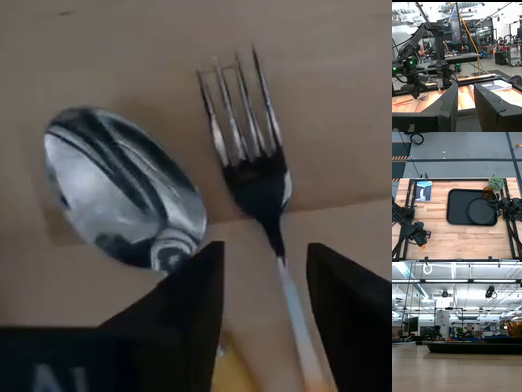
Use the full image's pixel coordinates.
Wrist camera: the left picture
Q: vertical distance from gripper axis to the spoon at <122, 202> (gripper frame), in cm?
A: Up 1.7 cm
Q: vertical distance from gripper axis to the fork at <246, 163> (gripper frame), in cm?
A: Up 2.7 cm
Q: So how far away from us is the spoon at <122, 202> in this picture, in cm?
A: Around 11.0 cm
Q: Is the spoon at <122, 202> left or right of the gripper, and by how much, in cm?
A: Left 4.6 cm
